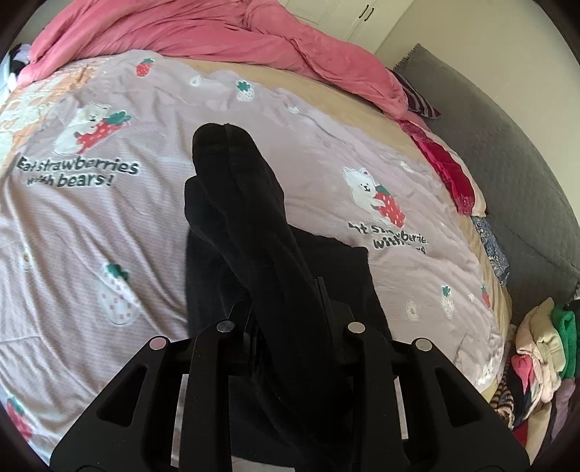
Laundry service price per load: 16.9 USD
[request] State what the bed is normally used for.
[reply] It is normally used for sleeping or resting on.
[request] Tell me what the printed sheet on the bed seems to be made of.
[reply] Soft woven fabric, perhaps cotton
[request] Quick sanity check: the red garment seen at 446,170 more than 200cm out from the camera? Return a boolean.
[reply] False
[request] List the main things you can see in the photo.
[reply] There is a bed with a strawberry-and-bear print sheet, a black garment, a pink bedcover, a grey headboard or cushion, a pile of colourful fabrics, a pale cupboard and a black gripper.
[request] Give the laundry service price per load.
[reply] 16.9 USD
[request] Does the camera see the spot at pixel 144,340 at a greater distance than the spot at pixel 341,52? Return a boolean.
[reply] False
